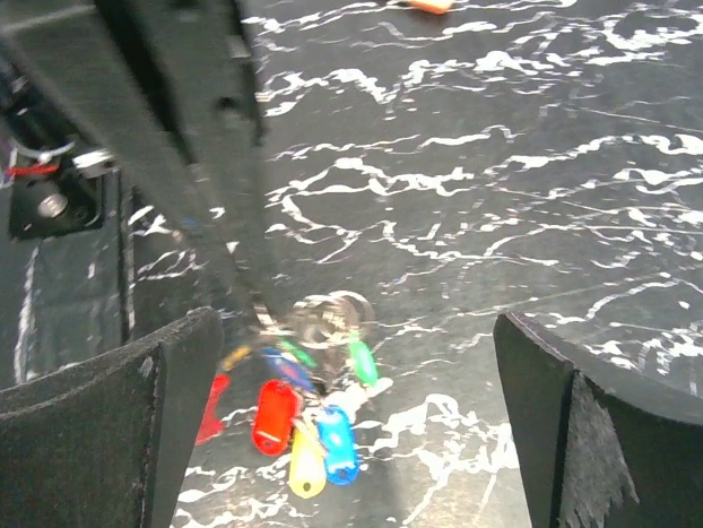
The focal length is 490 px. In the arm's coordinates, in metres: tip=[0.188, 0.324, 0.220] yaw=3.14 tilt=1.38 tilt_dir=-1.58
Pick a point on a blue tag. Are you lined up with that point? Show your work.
Blue tag: at (346, 474)
Spot straight below the gripper: (360, 437)
Error right in the image ≈ -0.008 m
Error up in the image ≈ -0.024 m
Image right, in the arm's axes = (cos(yaw), sin(yaw)) = (cos(3.14), sin(3.14)) = (-1.000, 0.002)
Image up, in the arm's axes = (-sin(yaw), cos(yaw)) = (-0.002, -1.000)
Move = error right × image right + error up × image up = -0.008 × (-1.000, 0.002) + (-0.024) × (-0.002, -1.000) = (0.008, 0.024) m
New position = tip + move = (0.188, 0.324) + (0.008, 0.024) = (0.196, 0.348) m
Length of the move = √(0.008² + 0.024²) = 0.025 m
Lined up (within 0.02 m)? 0.025 ≥ 0.02, so no
